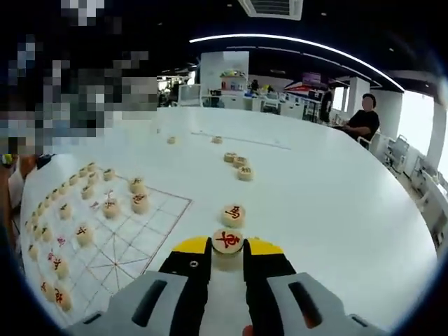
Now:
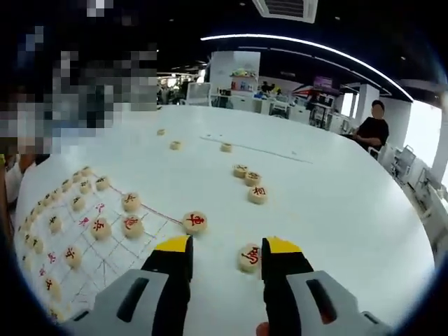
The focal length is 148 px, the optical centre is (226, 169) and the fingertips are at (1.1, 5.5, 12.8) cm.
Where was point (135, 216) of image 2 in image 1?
[142, 194]
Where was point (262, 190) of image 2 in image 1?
[249, 169]
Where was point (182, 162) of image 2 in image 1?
[178, 153]
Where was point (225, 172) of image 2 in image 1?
[215, 159]
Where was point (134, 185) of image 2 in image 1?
[138, 172]
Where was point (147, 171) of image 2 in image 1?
[148, 161]
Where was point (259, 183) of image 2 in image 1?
[246, 164]
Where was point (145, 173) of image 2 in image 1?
[147, 163]
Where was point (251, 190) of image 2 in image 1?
[239, 170]
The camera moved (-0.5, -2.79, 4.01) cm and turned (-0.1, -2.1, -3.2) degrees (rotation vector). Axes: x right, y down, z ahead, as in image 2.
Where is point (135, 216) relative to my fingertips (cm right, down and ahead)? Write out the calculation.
Same point in image 1: (142, 194)
Lens distortion: too large to triangulate
Estimated depth ≈ 14.0 cm
Right of the camera ≈ -10.4 cm
Down from the camera ≈ 5.3 cm
Offset = (right, down, depth) − fingertips = (-10.4, 5.3, 14.0) − (1.1, 5.5, 12.8) = (-11.5, -0.2, 1.2) cm
Would the fingertips close on that exact spot? no
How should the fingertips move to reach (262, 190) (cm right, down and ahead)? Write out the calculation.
Same point in image 1: (249, 169)
Lens distortion: small
Without the rotation = (249, 169) rotated by (0.1, 2.1, 3.2) degrees = (255, 170)
Shift in y = 170 − 190 = -20 px
Pixels from centre = 170 − 169 = 1 px
Depth = (focal length × move down − pixels from centre × move ahead) ÷ shift = (148 × (-2.79) − 1 × 4.01) ÷ (-20) = (-412.92 − 4.01) ÷ (-20) = -416.93 ÷ (-20) = 20.8 cm
Right of the camera ≈ 5.3 cm
Down from the camera ≈ 3.0 cm
Offset = (right, down, depth) − fingertips = (5.3, 3.0, 20.8) − (1.1, 5.5, 12.8) = (4.2, -2.5, 8.0) cm
Would the fingertips close on that exact spot? no
